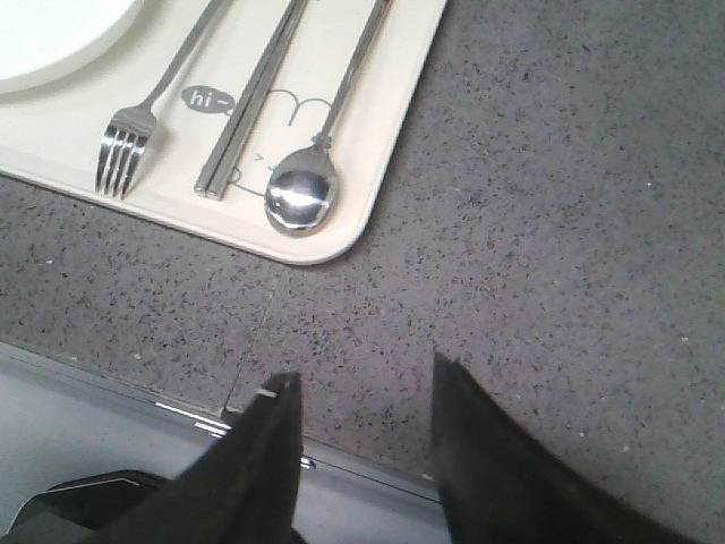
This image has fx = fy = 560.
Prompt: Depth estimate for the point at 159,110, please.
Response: approx. 324 millimetres

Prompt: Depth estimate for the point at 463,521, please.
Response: approx. 91 millimetres

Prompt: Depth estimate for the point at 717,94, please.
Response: approx. 338 millimetres

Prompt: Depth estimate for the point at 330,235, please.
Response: approx. 293 millimetres

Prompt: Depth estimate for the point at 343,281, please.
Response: approx. 285 millimetres

